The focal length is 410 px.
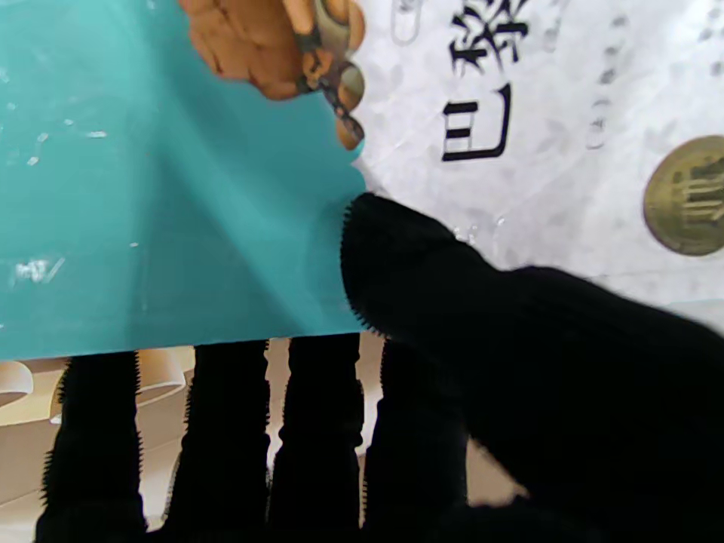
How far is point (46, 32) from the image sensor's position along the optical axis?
0.07 metres

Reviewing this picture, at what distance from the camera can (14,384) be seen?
0.37 m

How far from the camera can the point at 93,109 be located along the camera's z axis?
0.07 metres

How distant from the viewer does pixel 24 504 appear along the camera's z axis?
350mm

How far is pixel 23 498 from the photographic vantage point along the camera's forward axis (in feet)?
1.16

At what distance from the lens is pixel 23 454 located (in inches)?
14.51

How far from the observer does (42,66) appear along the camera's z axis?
2.71 inches

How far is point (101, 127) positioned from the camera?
0.07 m
